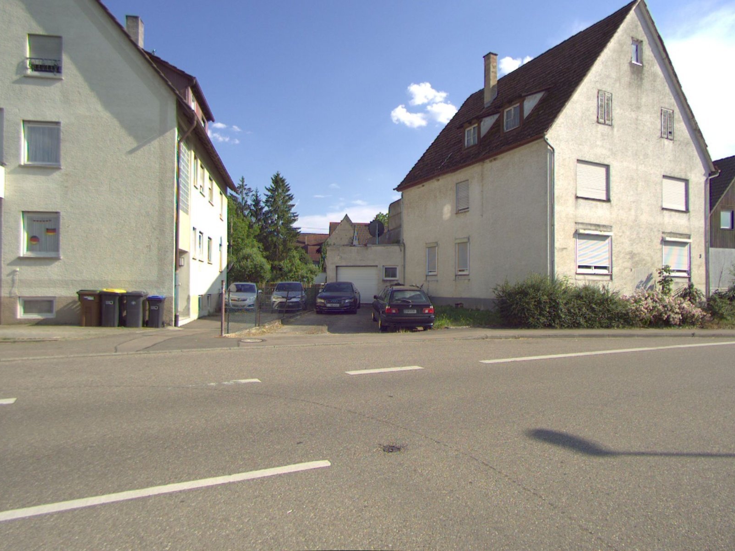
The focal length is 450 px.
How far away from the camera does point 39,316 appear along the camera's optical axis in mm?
13423

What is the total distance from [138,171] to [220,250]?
1086 cm

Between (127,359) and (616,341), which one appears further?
(616,341)

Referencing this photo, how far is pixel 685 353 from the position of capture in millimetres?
9847

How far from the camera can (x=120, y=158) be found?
548 inches

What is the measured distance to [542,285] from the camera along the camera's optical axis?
15277mm

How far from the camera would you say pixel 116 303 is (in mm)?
13338

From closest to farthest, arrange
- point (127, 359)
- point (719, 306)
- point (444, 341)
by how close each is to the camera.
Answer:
point (127, 359) → point (444, 341) → point (719, 306)

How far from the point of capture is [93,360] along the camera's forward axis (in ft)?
25.5

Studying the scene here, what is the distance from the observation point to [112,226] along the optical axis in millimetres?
13868

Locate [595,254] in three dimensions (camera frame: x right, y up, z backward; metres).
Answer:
(8.87, 0.80, -17.99)

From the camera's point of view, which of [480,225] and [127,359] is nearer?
[127,359]

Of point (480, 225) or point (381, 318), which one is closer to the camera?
point (381, 318)

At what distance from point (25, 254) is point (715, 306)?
23.2 meters

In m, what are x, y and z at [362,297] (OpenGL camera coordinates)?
(-0.28, -1.24, -26.05)

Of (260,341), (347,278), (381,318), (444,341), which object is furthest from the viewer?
(347,278)

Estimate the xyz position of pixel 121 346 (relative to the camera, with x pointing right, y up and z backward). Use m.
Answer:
(-5.01, -1.39, -9.04)

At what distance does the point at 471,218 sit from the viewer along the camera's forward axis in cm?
2025

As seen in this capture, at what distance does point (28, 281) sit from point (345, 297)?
11.7 m

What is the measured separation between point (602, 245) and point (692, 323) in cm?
393

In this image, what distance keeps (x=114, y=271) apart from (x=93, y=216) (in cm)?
172

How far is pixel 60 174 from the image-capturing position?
44.7ft

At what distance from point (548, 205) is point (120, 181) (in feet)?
48.0
